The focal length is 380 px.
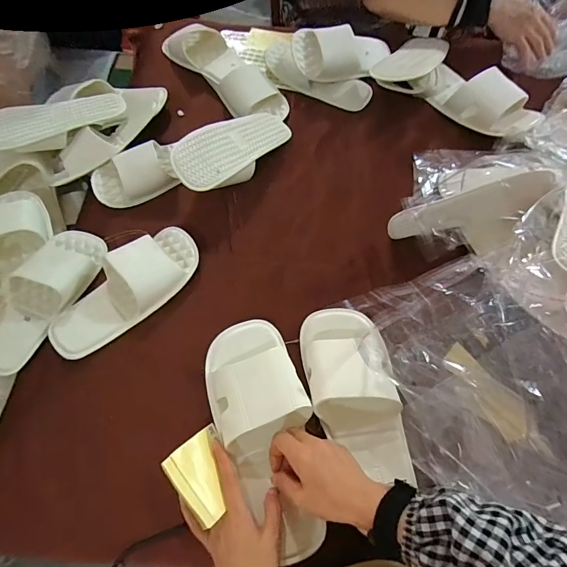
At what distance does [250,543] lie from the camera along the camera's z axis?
0.395m

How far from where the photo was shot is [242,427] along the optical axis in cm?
45.5

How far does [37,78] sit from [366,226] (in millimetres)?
776

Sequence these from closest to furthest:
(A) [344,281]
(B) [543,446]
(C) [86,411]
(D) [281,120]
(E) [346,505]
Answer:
(E) [346,505]
(B) [543,446]
(C) [86,411]
(A) [344,281]
(D) [281,120]

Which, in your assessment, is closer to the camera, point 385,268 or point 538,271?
point 538,271

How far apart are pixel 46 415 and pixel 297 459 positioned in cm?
33.2

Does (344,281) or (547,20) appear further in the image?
(547,20)

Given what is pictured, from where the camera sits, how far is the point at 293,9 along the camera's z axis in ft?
3.292

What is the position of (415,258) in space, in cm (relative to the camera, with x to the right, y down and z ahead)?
(20.7, -3.9, 60.2)

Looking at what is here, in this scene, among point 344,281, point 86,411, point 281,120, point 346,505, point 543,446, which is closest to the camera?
point 346,505

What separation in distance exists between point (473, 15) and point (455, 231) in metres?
0.744

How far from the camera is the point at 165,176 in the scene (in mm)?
633

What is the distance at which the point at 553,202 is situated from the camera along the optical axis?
0.495m

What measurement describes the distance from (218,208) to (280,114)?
224 millimetres

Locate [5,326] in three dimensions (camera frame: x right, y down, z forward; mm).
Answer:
(-387, 59, 534)

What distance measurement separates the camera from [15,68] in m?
0.743

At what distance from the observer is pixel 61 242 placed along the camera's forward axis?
59.4cm

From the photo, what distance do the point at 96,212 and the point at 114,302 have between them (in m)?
0.163

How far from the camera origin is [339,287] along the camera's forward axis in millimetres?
582

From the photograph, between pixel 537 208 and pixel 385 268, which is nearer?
pixel 537 208

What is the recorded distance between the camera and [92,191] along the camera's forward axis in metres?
0.624

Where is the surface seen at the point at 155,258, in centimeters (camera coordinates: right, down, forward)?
(-18.5, -3.6, 55.3)

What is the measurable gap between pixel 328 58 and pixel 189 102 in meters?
0.271
